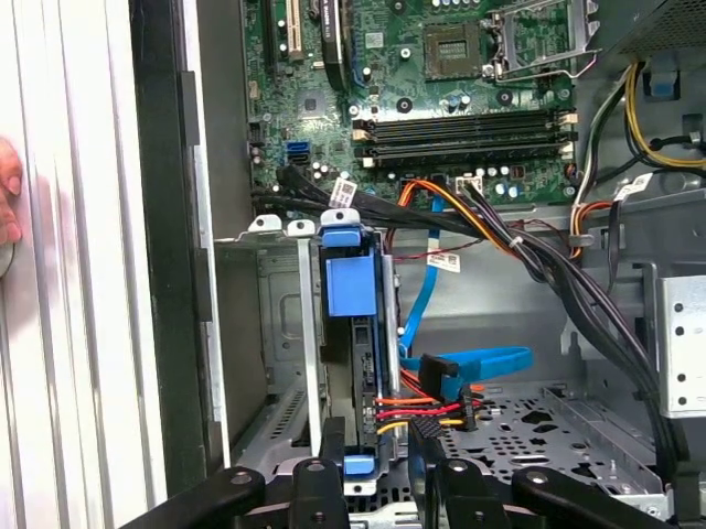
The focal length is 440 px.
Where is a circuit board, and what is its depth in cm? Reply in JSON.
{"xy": [420, 52], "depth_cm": 33.0}
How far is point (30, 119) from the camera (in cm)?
37.0
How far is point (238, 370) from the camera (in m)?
0.274
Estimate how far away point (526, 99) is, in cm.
32.7
